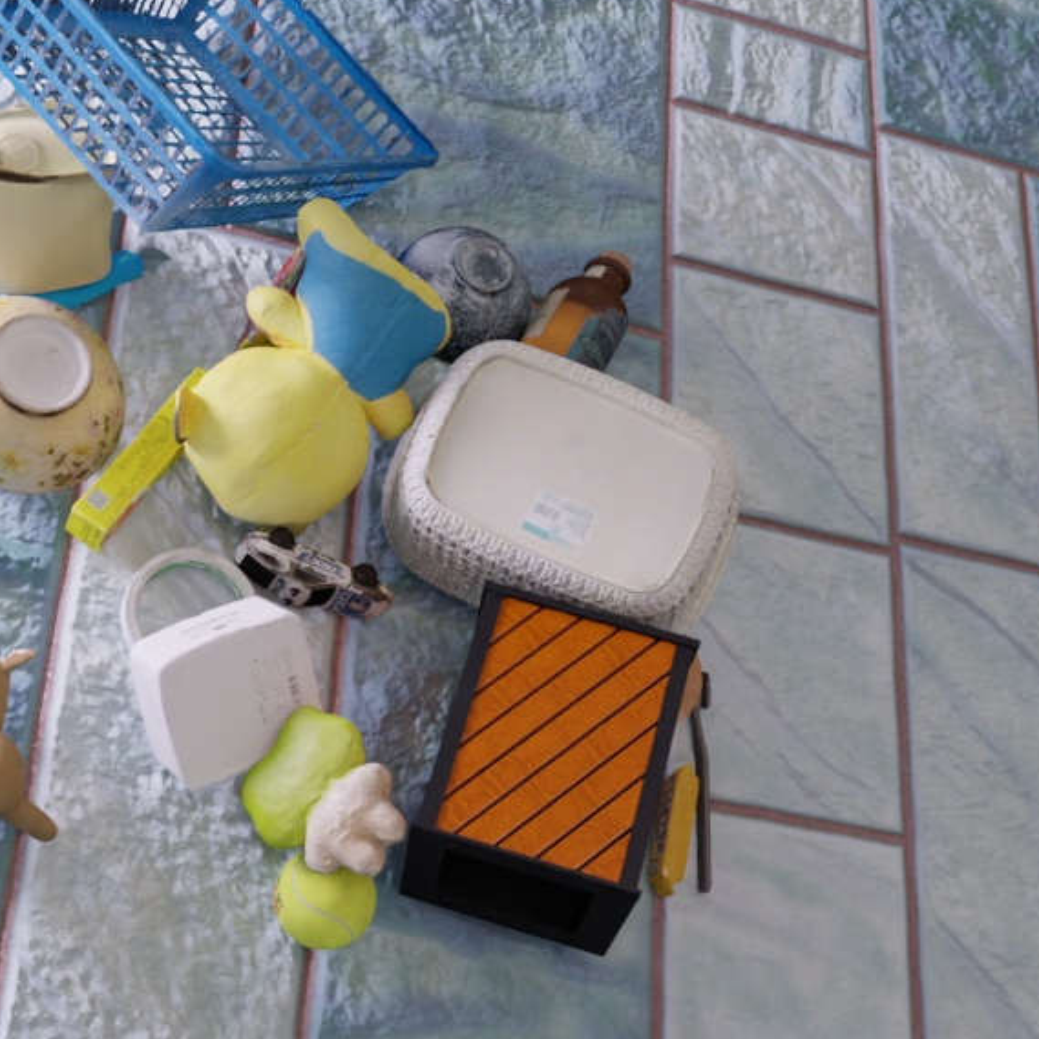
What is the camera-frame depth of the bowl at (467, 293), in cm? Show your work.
Edges: (447, 226), (493, 340)
True size across the line of sight ≈ 9.3 cm
Size in pixels = √((493 - 447)² + (340 - 226)²) = 123 px
Focal length ≈ 1680 px
Depth = focal length · true size / size in pixels = 1680 · 9.3 / 123 = 127.0 cm
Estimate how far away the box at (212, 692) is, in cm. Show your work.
Edges: (141, 717), (311, 655)
True size across the line of sight ≈ 11.9 cm
Size in pixels = √((311 - 141)² + (717 - 655)²) = 181 px
Depth = focal length · true size / size in pixels = 1680 · 11.9 / 181 = 110.5 cm
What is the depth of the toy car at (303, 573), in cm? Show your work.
Edges: (237, 545), (388, 607)
True size across the line of sight ≈ 11.2 cm
Size in pixels = √((388 - 237)² + (607 - 545)²) = 163 px
Depth = focal length · true size / size in pixels = 1680 · 11.2 / 163 = 115.4 cm
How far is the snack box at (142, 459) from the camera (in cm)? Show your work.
Edges: (204, 373), (68, 532)
True size across the line of sight ≈ 14.5 cm
Size in pixels = √((204 - 68)² + (532 - 373)²) = 209 px
Depth = focal length · true size / size in pixels = 1680 · 14.5 / 209 = 116.6 cm
